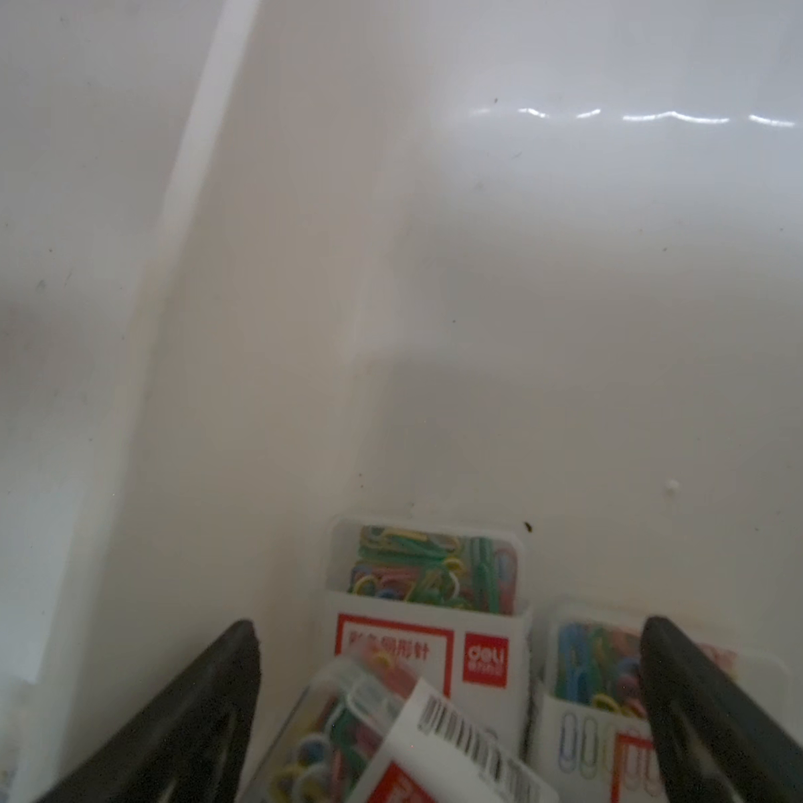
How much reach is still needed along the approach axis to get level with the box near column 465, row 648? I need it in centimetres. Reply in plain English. Approximately 0.6 cm.
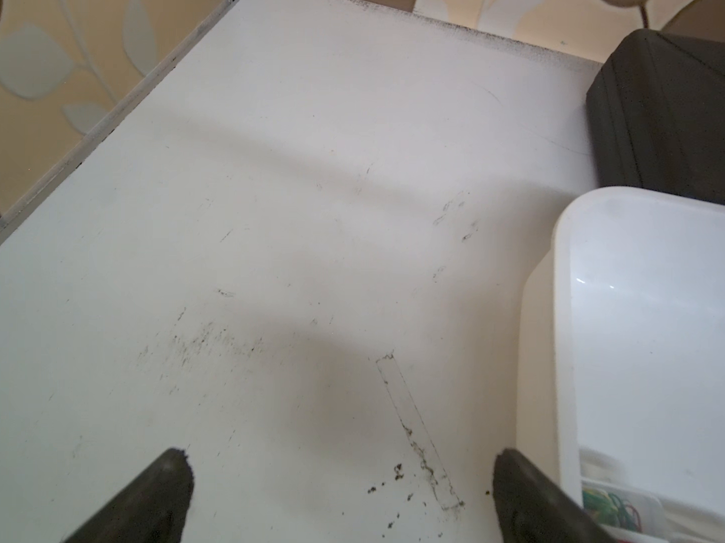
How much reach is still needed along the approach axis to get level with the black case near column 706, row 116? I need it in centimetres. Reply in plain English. Approximately 19.2 cm.
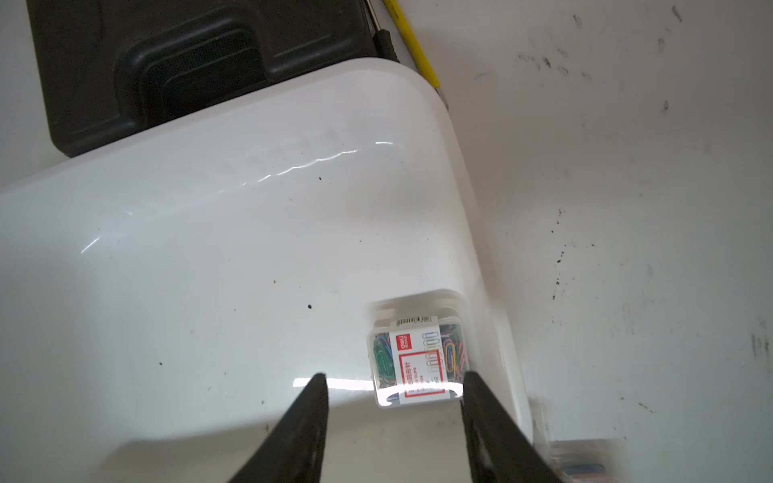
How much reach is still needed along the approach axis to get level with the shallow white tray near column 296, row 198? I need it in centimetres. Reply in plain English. Approximately 15.0 cm.
